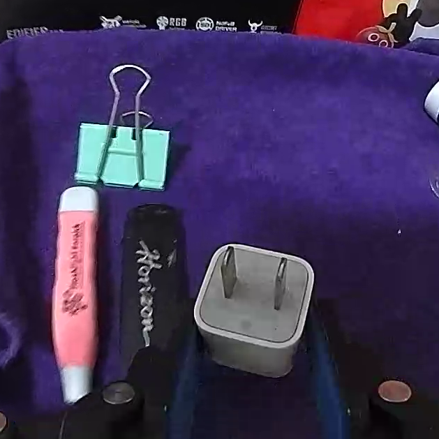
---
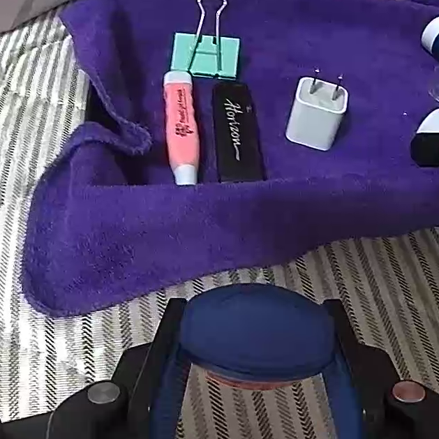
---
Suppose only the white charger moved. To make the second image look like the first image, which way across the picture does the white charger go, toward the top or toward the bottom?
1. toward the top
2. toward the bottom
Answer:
2.
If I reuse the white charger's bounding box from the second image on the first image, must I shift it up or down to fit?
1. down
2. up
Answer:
1.
